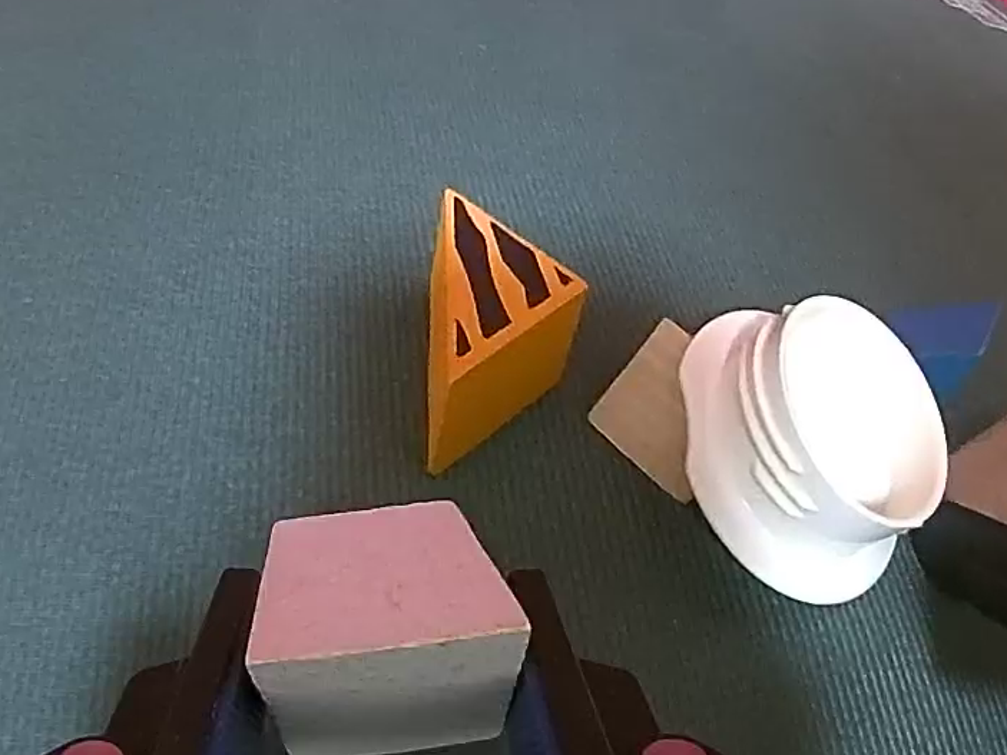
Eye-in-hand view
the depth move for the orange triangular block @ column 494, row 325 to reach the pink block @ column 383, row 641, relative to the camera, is closer
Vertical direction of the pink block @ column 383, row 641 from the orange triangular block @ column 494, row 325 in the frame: down
